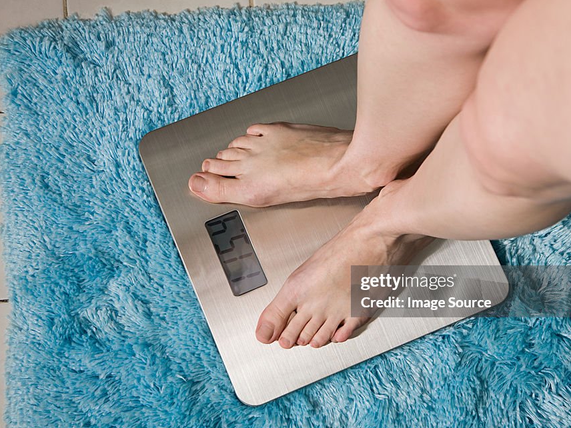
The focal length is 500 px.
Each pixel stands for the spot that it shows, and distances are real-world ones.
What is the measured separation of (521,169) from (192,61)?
576 mm

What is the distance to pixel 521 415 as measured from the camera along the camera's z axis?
24.5 inches

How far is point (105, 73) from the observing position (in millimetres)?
733

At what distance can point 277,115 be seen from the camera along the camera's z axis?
69 centimetres

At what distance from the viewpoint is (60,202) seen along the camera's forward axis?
69 cm

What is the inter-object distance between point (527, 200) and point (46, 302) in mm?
591

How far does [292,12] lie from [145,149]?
31 cm

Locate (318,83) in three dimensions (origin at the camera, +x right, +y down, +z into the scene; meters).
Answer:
(0.05, -0.18, 0.69)

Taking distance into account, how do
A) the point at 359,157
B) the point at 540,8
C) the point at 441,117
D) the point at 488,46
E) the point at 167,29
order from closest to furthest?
the point at 540,8
the point at 488,46
the point at 441,117
the point at 359,157
the point at 167,29

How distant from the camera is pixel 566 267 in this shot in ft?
2.21

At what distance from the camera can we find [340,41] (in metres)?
0.76

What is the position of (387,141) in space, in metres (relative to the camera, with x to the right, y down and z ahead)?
(0.10, -0.07, 0.50)

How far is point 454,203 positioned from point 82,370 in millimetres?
513

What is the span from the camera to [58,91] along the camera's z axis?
0.73 meters

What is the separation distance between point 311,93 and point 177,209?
0.79ft

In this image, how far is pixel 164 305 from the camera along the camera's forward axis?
2.16 ft

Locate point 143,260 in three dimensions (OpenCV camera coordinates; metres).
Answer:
(-0.19, 0.06, 0.67)

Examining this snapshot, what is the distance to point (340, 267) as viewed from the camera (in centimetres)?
57

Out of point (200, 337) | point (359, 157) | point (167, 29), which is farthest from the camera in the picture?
point (167, 29)

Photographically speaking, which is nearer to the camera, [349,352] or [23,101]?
[349,352]

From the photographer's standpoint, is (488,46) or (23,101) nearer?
(488,46)

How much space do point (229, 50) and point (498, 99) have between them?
56 cm
